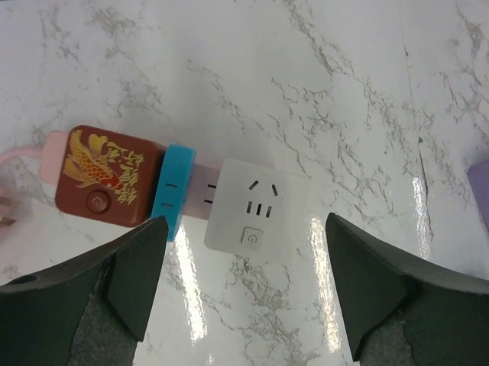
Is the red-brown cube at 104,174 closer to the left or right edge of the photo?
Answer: Left
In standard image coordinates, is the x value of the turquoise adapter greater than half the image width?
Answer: No
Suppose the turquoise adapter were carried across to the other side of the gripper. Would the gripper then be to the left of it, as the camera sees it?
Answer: Yes
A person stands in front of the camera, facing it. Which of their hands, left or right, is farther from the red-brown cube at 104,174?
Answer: Left
